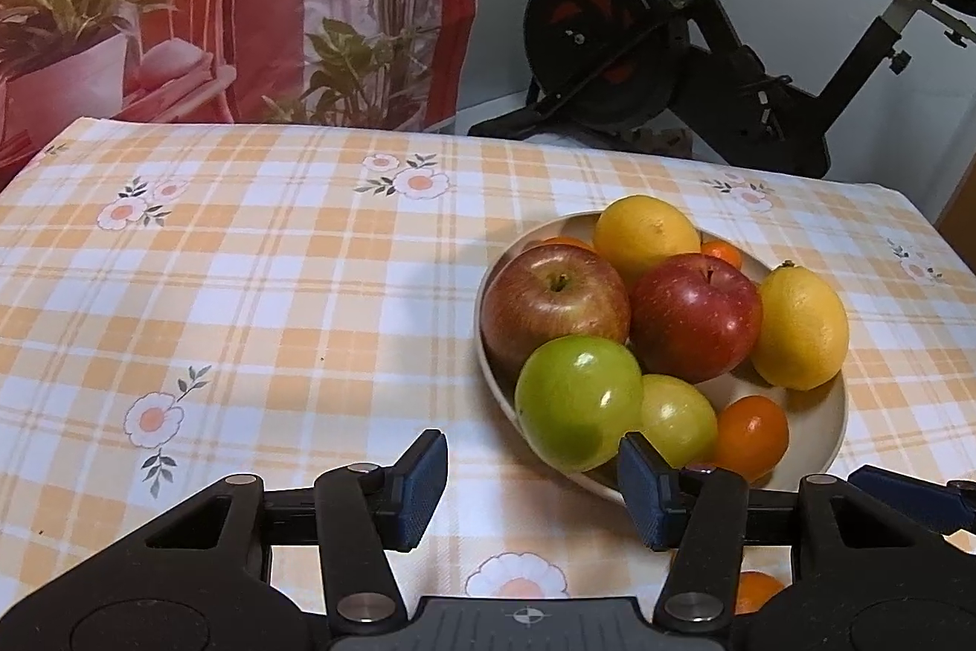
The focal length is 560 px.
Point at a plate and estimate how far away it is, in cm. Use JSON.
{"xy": [820, 411], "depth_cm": 25.9}
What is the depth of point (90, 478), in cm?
18.1
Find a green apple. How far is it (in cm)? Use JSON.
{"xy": [579, 390], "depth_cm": 18.1}
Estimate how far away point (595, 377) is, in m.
0.184
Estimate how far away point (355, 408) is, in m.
0.238
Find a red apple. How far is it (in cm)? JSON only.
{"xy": [550, 293], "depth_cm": 22.5}
